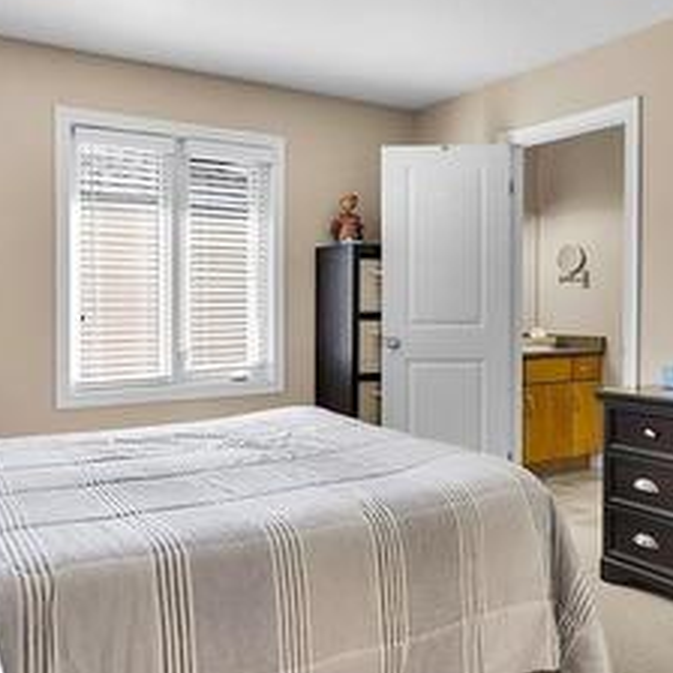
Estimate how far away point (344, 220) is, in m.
4.461
